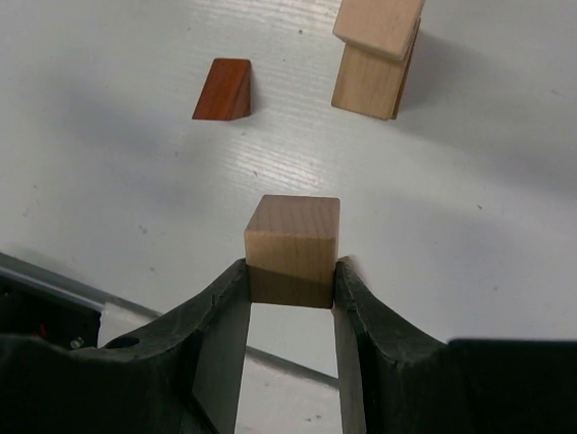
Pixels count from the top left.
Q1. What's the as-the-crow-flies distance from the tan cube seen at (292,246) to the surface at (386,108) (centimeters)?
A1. ~10.0 centimeters

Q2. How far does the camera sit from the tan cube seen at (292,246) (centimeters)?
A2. ~12.9 centimeters

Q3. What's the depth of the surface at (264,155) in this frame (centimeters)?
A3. ~32.6 centimeters

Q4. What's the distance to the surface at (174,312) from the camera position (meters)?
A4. ~0.097 meters

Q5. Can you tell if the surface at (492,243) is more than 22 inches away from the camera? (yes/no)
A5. no

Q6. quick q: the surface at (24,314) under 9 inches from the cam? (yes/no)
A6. no

